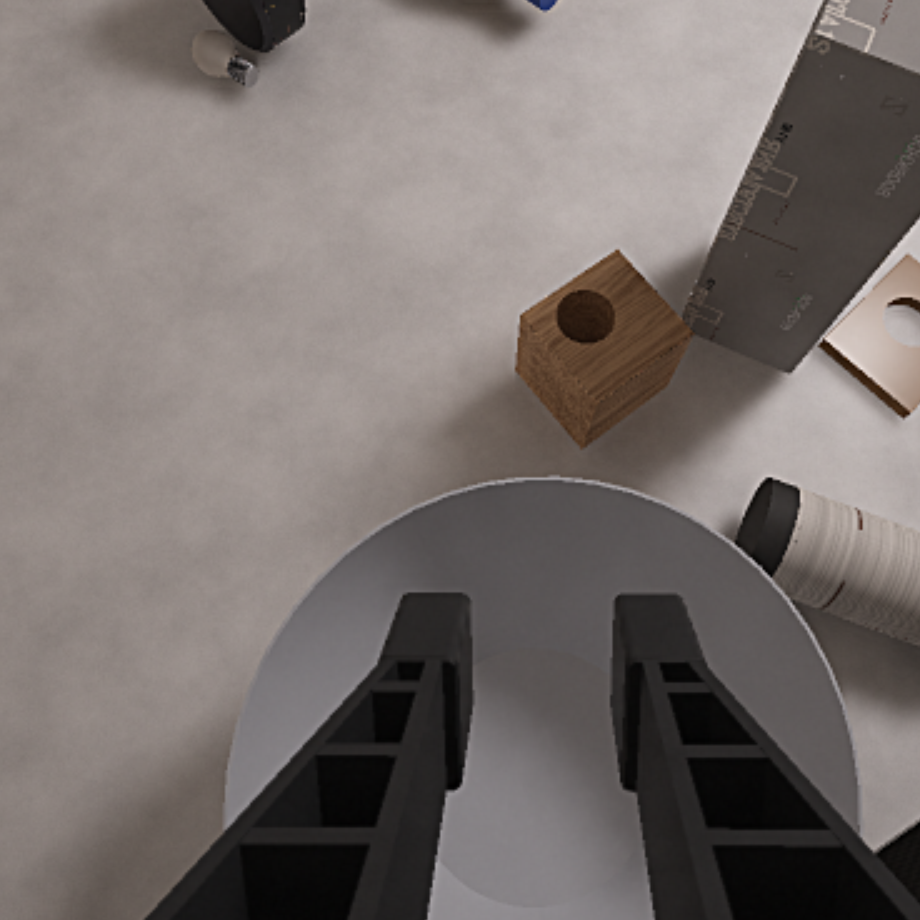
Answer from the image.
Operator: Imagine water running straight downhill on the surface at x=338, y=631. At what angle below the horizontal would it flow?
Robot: 65°
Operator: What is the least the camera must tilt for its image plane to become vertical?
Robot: 71°
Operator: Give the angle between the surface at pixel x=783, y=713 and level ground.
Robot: 64°
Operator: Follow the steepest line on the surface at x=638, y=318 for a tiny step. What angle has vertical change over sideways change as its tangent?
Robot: 0°
